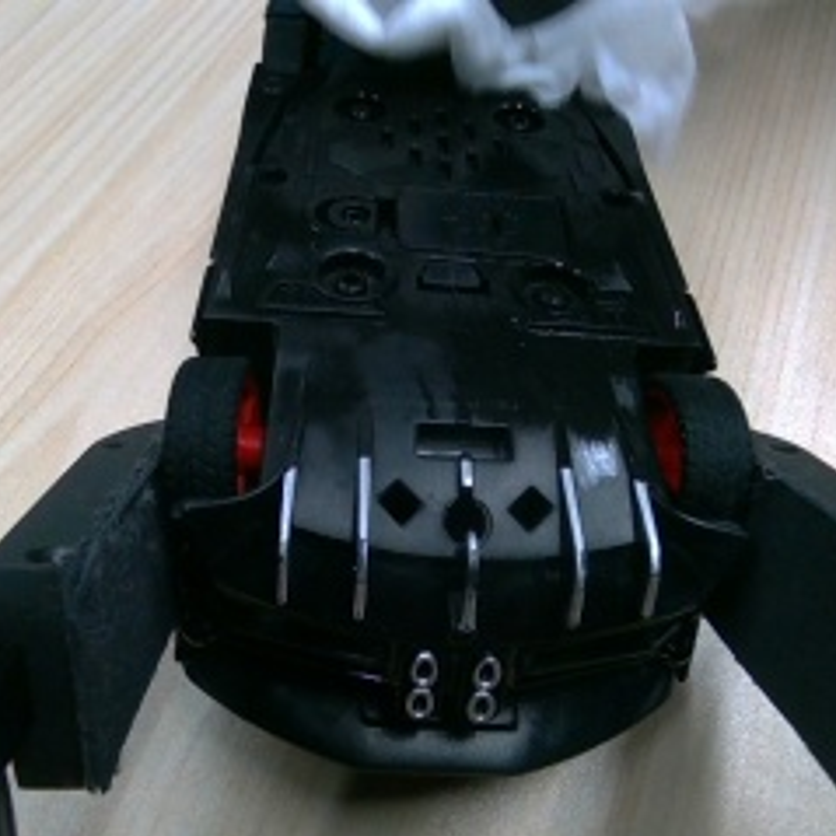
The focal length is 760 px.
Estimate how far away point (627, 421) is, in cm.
7.7
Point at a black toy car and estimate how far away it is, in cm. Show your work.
Location: (456, 459)
Opposite edges: (195, 357), (744, 499)
Size in pixels = √((744 − 195)² + (499 − 357)²) = 567 px
True size ≈ 6.0 cm
Depth = focal length × true size ÷ size in pixels = 760 × 6.0 ÷ 567 = 8.0 cm
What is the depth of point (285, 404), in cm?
7.7
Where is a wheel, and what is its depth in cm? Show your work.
Location: (694, 407)
Opposite edges: (691, 375), (712, 517)
Size in pixels = √((712 − 691)² + (517 − 375)²) = 144 px
True size ≈ 1.5 cm
Depth = focal length × true size ÷ size in pixels = 760 × 1.5 ÷ 144 = 7.9 cm
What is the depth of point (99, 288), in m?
0.158
